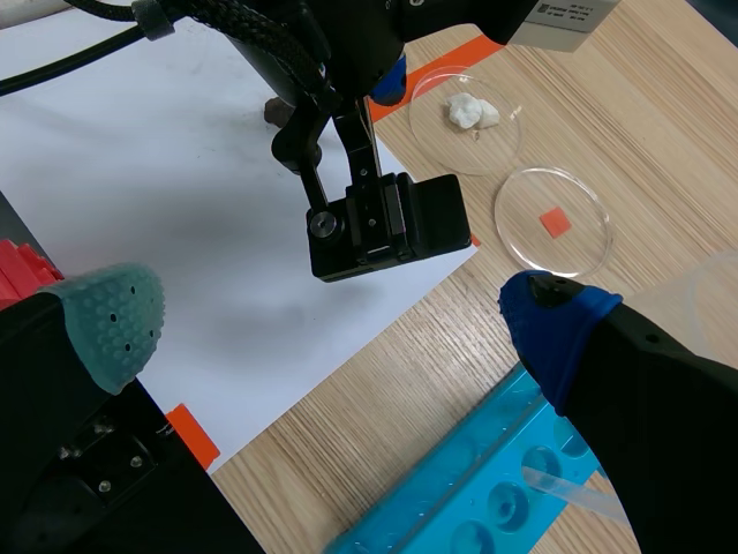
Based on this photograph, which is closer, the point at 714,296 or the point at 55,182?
the point at 55,182

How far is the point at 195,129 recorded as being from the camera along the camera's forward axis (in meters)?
0.295

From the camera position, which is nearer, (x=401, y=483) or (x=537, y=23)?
(x=537, y=23)

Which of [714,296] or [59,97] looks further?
[714,296]

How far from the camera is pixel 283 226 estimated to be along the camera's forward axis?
286mm

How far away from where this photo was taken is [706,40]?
0.446m

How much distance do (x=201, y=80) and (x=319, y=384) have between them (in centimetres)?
22.1

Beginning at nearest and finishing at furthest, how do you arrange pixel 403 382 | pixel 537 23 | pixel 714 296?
pixel 537 23, pixel 403 382, pixel 714 296

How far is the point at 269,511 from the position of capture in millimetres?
233

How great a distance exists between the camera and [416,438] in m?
0.262

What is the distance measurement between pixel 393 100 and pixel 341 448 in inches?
8.13

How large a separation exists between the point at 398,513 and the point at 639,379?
0.645ft

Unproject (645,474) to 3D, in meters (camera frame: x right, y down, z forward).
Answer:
(0.045, 0.034, 0.075)

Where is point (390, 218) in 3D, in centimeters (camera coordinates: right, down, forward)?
(0.5, -2.1, 17.1)

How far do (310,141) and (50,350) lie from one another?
131 millimetres

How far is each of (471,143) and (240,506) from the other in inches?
11.11

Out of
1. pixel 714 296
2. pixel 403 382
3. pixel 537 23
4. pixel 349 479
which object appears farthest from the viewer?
pixel 714 296

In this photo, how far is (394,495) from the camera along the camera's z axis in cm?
24.2

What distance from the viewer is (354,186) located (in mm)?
176

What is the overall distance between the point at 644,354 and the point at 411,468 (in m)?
0.207

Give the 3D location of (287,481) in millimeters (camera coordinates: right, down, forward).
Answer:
(-47, 111, 240)

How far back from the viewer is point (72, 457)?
214mm

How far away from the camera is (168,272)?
262 millimetres
